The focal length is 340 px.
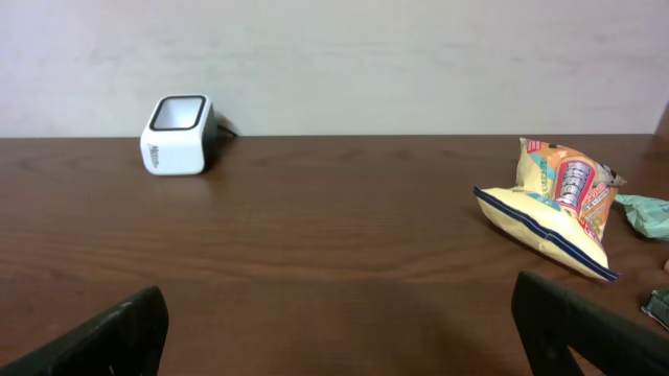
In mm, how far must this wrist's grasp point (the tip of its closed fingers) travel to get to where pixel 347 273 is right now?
241

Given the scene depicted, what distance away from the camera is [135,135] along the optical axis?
1.983ft

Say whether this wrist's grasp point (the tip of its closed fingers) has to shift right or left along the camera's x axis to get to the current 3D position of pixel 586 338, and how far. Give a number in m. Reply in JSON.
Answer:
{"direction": "right", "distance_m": 0.052}

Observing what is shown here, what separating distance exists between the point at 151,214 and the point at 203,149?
0.112 meters

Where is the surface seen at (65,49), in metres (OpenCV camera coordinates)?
(-0.419, -0.216, 0.529)

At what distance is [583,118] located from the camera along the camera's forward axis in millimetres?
586

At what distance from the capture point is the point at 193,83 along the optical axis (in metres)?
0.552

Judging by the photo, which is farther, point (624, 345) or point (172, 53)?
point (172, 53)

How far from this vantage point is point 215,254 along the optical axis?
356 millimetres

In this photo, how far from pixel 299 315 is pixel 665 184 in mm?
518

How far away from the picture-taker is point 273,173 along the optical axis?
50.0cm

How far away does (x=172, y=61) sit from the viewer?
0.533 metres

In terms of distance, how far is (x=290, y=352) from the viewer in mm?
260

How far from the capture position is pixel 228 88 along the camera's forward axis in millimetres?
556

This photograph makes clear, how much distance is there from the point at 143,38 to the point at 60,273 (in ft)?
1.194

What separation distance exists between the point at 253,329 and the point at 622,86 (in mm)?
675

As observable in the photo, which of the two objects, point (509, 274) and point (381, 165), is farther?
point (381, 165)

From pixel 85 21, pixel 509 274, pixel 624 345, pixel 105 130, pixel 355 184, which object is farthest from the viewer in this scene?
pixel 105 130

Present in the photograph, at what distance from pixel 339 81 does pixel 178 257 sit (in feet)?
1.174

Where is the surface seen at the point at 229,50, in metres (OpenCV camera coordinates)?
(-0.158, -0.211, 0.524)

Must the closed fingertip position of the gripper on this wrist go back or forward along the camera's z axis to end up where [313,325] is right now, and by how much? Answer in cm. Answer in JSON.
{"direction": "forward", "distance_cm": 18.6}

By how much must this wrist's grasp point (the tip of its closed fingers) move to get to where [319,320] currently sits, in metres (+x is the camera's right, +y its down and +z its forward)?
(-0.010, 0.078, 0.190)

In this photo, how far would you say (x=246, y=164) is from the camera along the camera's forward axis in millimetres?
528

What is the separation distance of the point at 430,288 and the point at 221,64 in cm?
45.1

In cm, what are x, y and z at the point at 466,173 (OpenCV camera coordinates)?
(19.6, -1.8, 49.0)

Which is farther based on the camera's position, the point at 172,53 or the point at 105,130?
the point at 105,130

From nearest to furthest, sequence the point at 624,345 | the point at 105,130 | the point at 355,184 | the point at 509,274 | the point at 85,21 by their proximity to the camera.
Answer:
the point at 624,345
the point at 509,274
the point at 355,184
the point at 85,21
the point at 105,130
